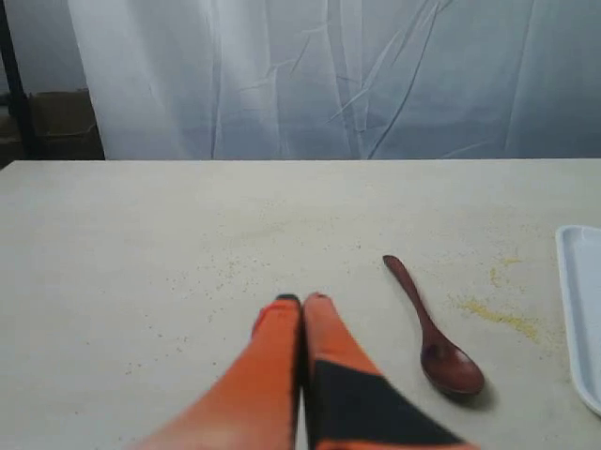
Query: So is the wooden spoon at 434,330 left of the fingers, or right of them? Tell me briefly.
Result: Right, as far as I can tell.
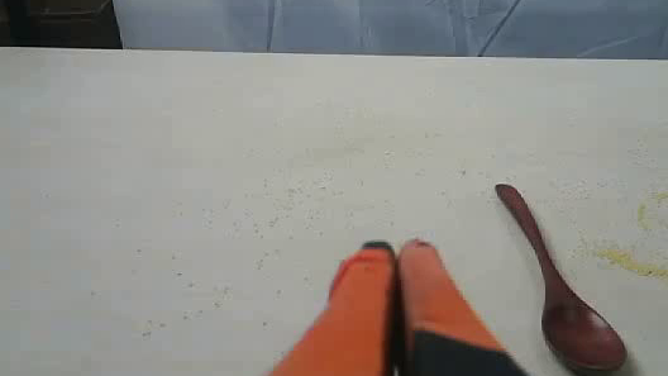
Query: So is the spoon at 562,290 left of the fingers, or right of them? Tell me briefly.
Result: Right, as far as I can tell.
